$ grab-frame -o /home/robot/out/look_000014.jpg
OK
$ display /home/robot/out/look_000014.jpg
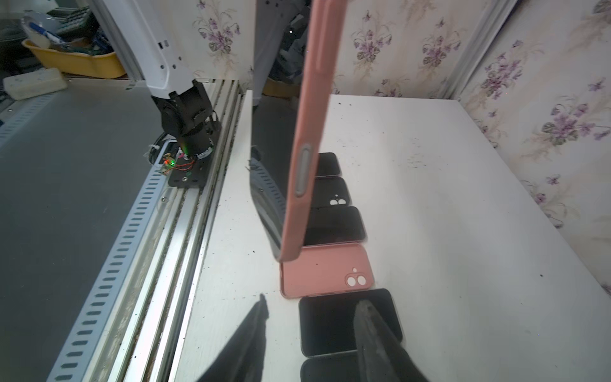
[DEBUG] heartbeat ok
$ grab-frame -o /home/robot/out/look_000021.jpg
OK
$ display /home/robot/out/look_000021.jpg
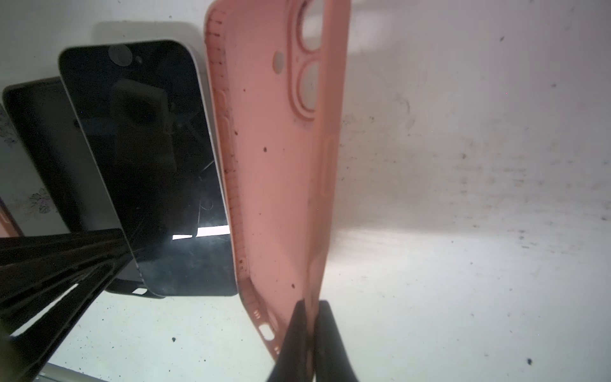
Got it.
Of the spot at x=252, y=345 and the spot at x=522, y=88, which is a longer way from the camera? The spot at x=252, y=345.
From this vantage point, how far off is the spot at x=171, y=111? 11.3 cm.
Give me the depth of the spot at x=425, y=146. 9.9 cm.
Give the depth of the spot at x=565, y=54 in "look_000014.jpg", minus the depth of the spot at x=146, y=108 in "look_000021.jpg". 37.2 cm.
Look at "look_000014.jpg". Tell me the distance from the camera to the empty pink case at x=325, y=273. 35.8 cm.
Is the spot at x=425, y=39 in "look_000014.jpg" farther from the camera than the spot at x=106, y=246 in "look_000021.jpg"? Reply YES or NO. YES.
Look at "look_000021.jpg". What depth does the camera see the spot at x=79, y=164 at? 14.5 cm.
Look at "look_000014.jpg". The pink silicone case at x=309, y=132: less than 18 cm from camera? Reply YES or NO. YES.
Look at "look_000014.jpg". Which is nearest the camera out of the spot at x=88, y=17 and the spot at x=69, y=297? The spot at x=69, y=297.
